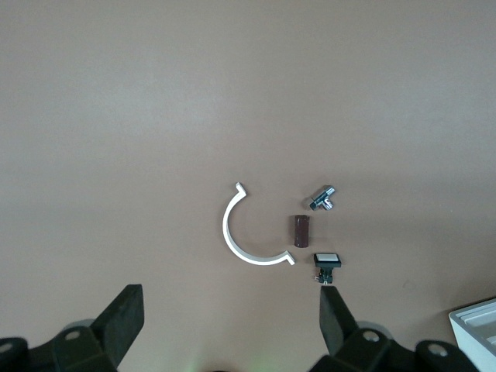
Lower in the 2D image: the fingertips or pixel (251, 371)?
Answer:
Pixel (251, 371).
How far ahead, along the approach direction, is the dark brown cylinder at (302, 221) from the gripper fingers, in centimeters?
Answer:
~42.5 cm.
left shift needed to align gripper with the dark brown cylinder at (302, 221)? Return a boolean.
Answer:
False
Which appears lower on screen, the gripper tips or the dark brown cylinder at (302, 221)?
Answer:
The gripper tips.
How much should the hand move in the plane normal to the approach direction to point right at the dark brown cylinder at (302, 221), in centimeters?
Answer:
11.2 cm to the right, then 3.8 cm down.
